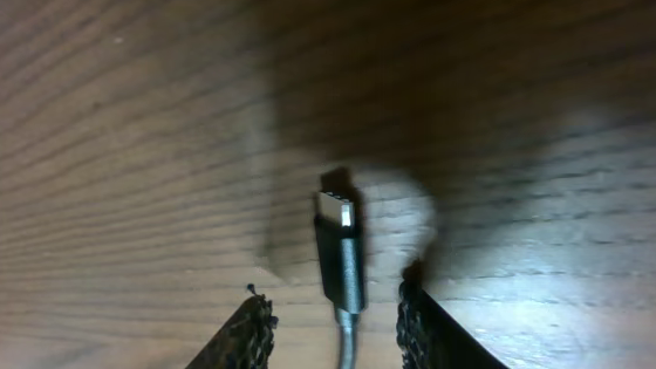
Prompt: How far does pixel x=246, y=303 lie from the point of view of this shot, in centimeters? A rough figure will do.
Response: 9 cm

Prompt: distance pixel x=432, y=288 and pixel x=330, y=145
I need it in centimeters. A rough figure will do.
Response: 5 cm

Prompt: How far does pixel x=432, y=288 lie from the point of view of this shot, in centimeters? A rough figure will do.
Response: 9 cm

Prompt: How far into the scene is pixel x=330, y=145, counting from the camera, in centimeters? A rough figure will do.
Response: 8 cm

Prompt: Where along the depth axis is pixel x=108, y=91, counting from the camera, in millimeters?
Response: 81 mm

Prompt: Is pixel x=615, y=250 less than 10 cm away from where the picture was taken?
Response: Yes

